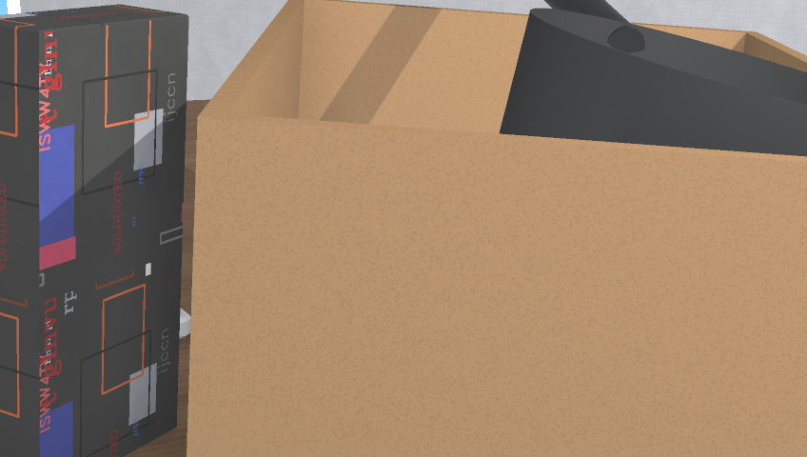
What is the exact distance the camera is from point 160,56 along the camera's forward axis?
1.730 feet

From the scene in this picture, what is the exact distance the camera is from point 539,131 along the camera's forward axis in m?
0.513

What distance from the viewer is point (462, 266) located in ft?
1.475

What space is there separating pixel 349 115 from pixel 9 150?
370 mm

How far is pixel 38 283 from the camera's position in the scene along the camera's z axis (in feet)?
1.605

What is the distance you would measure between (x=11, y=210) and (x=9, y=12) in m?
0.431

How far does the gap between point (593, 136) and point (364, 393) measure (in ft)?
0.431

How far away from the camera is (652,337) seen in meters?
0.457

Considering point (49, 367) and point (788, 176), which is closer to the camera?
point (788, 176)

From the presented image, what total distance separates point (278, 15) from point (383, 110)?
13.4 centimetres

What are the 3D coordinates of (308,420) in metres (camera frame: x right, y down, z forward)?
(-0.034, 0.070, 0.465)

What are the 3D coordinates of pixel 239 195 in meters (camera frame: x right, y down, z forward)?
(-0.057, -0.011, 0.442)

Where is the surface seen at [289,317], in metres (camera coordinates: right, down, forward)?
(-0.040, 0.032, 0.455)

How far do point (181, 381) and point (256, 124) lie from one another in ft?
0.800

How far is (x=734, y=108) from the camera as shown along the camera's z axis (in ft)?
1.528

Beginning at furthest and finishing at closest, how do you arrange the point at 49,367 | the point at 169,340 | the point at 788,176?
the point at 169,340, the point at 49,367, the point at 788,176

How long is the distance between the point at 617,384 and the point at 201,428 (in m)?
0.151

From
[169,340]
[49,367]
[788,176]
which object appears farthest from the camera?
[169,340]

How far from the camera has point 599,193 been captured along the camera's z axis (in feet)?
1.452

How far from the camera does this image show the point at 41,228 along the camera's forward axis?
19.05 inches

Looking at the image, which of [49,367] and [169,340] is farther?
[169,340]

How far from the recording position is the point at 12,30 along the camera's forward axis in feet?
1.537

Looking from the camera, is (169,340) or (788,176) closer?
(788,176)
